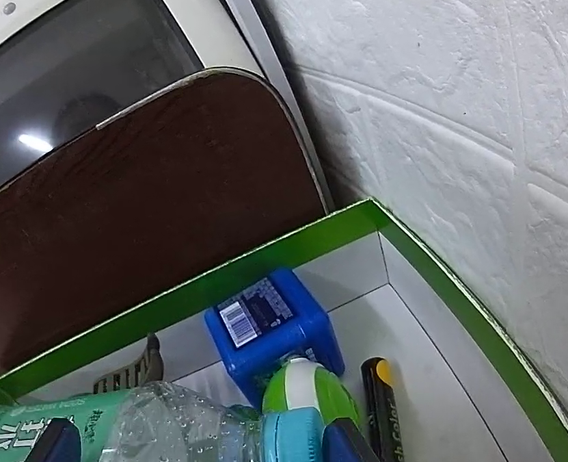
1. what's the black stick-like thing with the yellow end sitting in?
the green-rimmed white box
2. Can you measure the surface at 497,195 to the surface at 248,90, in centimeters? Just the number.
12.7
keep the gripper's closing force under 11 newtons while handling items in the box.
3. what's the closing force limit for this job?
under 11 newtons
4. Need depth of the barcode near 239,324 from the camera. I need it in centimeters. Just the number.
20.4
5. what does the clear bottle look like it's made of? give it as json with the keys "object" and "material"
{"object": "clear bottle", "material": "plastic"}
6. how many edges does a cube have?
a cube has 12 edges.
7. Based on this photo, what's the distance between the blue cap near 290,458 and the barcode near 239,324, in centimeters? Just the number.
10.9
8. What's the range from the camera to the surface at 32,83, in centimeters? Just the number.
20.6
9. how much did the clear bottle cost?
can't tell the price of the bottle from a photo.
